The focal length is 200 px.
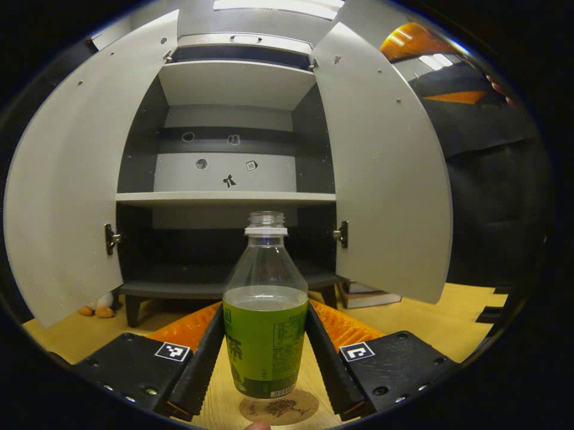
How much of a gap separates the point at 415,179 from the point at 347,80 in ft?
0.99

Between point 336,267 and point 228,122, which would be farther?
point 228,122

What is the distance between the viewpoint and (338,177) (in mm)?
400

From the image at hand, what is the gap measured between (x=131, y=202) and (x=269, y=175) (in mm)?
439

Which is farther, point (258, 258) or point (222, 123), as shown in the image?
point (222, 123)

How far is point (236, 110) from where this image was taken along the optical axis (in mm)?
576

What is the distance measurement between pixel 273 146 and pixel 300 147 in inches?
3.85

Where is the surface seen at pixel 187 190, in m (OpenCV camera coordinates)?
(-0.304, -0.089, 0.535)

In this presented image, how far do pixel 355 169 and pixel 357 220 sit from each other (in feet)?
0.36

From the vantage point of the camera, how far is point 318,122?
0.47 meters

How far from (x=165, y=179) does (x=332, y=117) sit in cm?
51.5

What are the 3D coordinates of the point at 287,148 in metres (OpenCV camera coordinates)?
(0.004, -0.266, 0.645)

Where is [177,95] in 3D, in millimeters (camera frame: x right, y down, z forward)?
(-346, -455, 438)

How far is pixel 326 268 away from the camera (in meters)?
0.44

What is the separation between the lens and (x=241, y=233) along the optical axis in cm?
57.3

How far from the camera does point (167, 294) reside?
10.81 inches

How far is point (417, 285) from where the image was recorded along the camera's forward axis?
21.2 centimetres

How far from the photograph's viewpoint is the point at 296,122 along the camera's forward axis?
0.61m

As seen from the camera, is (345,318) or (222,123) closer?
(345,318)

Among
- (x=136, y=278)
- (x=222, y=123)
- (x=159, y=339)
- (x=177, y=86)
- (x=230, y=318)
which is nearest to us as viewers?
(x=159, y=339)

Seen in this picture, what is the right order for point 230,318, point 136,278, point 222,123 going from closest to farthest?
point 230,318, point 136,278, point 222,123

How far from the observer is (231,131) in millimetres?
573

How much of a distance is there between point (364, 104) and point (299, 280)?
1.191 feet
